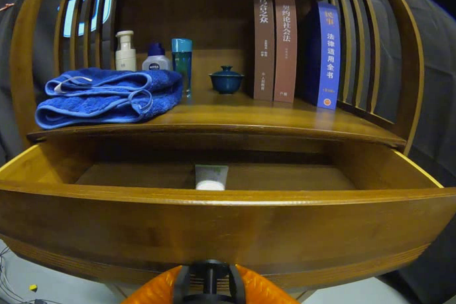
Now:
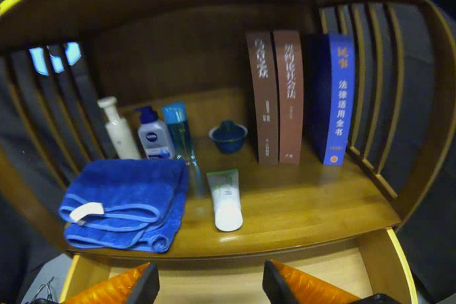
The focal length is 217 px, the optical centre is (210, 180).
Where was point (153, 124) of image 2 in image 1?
[158, 57]
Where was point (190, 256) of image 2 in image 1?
[170, 126]
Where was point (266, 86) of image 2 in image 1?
[265, 29]
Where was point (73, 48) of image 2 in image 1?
[109, 2]
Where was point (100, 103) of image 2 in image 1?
[118, 33]
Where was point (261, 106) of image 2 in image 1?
[260, 45]
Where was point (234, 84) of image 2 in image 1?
[237, 47]
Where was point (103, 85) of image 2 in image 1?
hidden
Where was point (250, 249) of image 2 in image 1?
[241, 125]
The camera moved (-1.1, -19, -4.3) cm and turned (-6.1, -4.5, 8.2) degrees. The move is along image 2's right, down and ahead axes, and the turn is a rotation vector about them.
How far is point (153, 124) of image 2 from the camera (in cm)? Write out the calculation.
In image 1: (158, 57)
Lens distortion: too large to triangulate
Estimated depth ≈ 39.4 cm
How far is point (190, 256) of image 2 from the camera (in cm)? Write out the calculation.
In image 1: (170, 126)
Lens distortion: too large to triangulate
Estimated depth ≈ 25.6 cm
